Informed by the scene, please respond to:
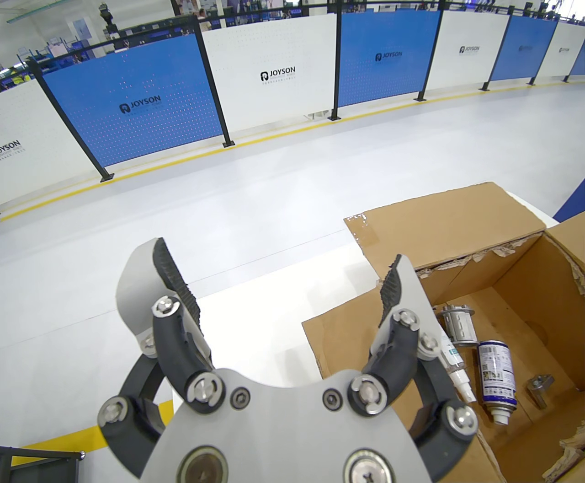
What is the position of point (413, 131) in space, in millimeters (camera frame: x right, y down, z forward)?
(1479, -1313, 2432)

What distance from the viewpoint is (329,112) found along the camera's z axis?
2.859 meters

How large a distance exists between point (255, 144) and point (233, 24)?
1100mm

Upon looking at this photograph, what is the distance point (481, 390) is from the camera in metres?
0.311

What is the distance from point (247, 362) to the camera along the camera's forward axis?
37.6 cm

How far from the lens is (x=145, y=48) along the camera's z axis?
1.850 m

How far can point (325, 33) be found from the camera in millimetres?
2210

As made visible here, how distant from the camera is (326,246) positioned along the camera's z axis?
4.768 ft

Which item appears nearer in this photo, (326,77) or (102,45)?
(102,45)

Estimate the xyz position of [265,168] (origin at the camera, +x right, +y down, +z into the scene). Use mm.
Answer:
(-182, -786, 2196)

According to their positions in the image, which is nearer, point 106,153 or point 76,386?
point 76,386

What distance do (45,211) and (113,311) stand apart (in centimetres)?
185.0

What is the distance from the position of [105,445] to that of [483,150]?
3544 mm

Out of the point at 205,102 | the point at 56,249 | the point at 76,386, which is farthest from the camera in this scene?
the point at 205,102

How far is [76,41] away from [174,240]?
463.5cm

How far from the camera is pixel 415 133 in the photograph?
7.872 ft

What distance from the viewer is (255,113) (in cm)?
253.8
